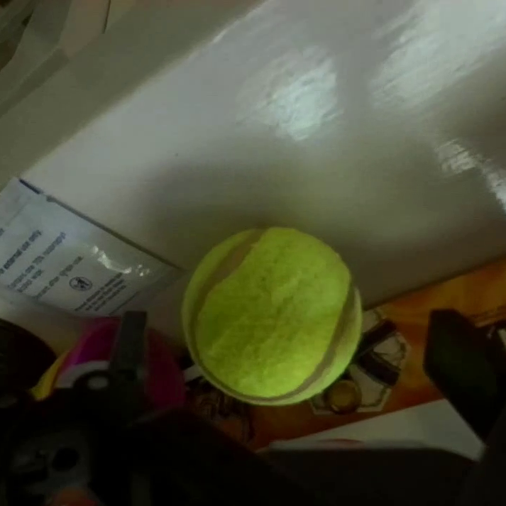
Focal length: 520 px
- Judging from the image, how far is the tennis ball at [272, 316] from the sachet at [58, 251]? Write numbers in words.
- four inches
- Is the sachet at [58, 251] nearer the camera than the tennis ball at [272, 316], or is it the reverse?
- the tennis ball
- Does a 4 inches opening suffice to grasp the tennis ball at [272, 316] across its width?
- yes
